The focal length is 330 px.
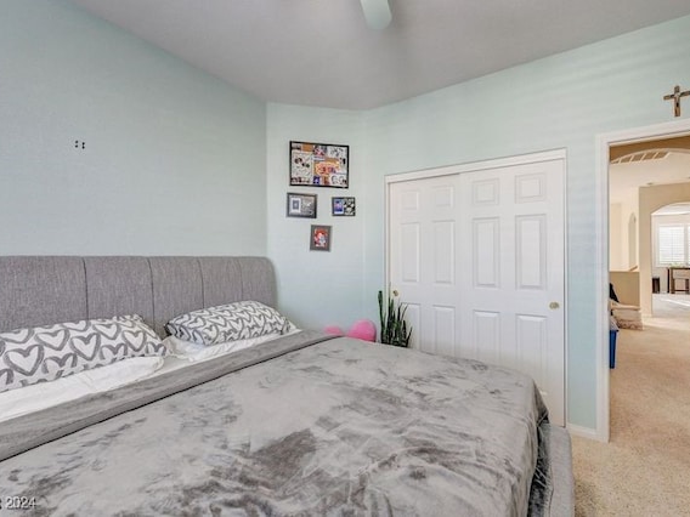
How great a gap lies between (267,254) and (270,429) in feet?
7.12

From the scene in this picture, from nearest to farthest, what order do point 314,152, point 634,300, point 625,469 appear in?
point 625,469 < point 314,152 < point 634,300

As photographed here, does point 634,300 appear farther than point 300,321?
Yes

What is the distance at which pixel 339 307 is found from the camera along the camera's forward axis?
323 cm

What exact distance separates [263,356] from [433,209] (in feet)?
6.41

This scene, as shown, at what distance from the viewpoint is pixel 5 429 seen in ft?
3.48

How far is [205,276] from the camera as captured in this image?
2.42 metres

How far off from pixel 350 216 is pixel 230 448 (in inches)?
98.7

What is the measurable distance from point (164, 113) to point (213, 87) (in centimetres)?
52

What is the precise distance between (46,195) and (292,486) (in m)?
1.99

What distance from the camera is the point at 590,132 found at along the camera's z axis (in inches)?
85.5

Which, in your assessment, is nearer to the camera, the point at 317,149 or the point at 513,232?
the point at 513,232

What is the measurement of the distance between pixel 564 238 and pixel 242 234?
8.27ft

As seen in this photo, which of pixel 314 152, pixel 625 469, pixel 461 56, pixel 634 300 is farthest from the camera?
pixel 634 300

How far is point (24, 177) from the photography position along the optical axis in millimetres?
1741

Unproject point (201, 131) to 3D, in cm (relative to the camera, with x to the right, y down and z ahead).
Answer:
(-110, -97, 255)

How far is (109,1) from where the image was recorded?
1.90m

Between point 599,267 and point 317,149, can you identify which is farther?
point 317,149

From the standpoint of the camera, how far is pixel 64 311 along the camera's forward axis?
1749 mm

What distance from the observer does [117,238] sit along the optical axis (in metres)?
2.07

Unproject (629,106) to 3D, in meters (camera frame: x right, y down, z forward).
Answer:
(1.85, -0.99, 2.05)

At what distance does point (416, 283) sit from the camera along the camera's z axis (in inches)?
119

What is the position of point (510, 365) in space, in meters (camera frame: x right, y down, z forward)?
(1.31, 0.85, 2.52)
